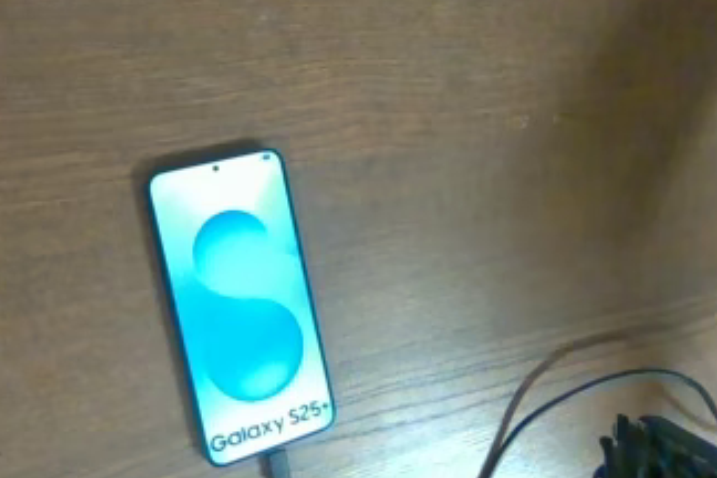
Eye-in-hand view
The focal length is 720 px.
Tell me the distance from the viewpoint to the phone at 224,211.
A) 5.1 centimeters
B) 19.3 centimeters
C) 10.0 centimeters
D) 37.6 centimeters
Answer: D
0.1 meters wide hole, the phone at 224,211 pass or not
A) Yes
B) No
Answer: A
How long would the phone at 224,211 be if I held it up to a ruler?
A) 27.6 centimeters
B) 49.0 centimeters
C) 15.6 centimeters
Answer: C
